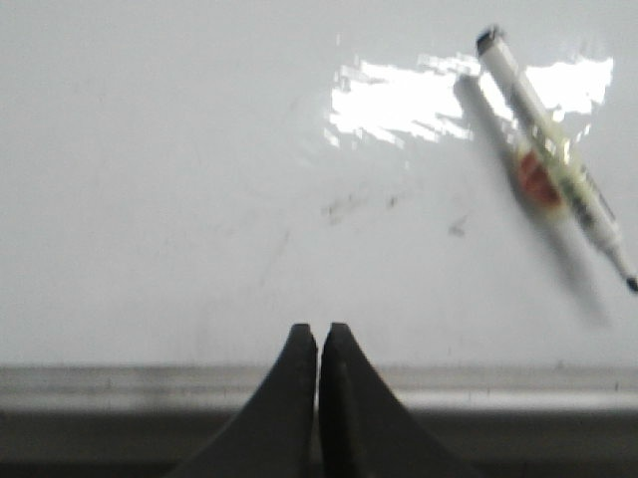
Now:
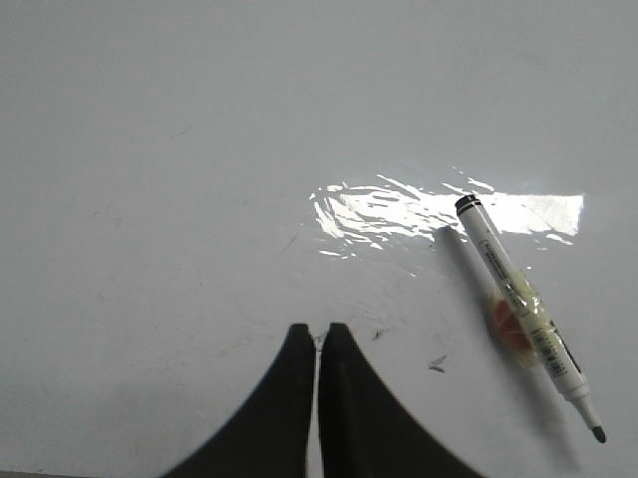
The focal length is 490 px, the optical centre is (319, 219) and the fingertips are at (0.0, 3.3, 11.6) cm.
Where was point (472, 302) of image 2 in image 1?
[494, 156]
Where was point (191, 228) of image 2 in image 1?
[182, 98]
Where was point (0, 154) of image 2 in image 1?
out of view
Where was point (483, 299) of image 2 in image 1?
[508, 151]
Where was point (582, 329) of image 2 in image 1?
[616, 175]
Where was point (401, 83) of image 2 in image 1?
out of view
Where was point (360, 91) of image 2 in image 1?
out of view
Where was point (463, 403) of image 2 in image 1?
[484, 265]
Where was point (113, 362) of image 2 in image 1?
[118, 248]
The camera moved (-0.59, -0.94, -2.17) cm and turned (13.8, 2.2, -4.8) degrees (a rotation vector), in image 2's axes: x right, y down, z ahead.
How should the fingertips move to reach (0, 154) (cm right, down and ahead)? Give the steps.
In image 1: out of view, so can't triangulate
Depth by eye: about 29.0 cm
Right of the camera: about -18.6 cm
Down from the camera: about -3.8 cm
From the fingertips = (right, down, depth) - fingertips = (-18.6, -3.8, 29.0) - (0.0, 3.3, 11.6) = (-18.6, -7.1, 17.4) cm
Is that point where the fingertips would close? no
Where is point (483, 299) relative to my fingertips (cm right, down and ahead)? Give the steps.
In image 1: (508, 151)
Lens distortion: small, but the point shifts too little to triangulate reliably
Depth by eye: about 27.4 cm
Right of the camera = (x - centre x) * depth / focal length = (483 - 319) * 27.4 / 490 = 9.2 cm
Down from the camera = (y - centre y) * depth / focal length = (299 - 219) * 27.4 / 490 = 4.5 cm
From the fingertips = (right, down, depth) - fingertips = (9.2, 4.5, 27.4) - (0.0, 3.3, 11.6) = (9.2, 1.2, 15.8) cm
Is that point where the fingertips would close? no
